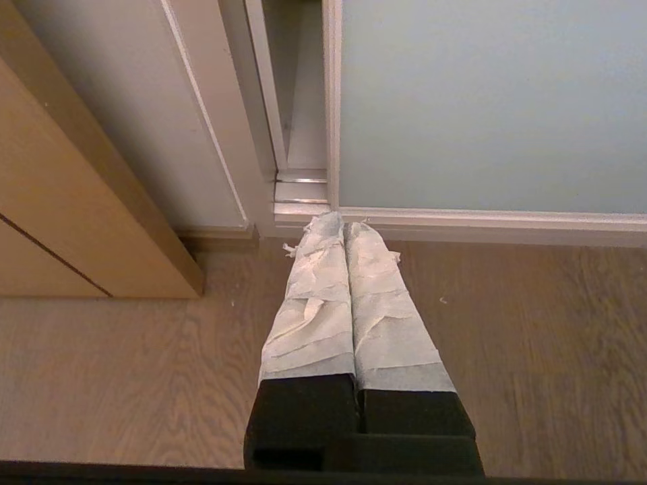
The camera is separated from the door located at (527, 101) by 51.2 centimeters.
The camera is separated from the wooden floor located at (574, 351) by 71.6 centimeters.
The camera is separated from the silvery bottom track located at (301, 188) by 77.4 centimeters.
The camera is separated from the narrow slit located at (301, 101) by 84.4 centimeters.
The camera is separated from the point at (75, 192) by 43.5 centimeters.
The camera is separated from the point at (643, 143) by 57.3 centimeters.
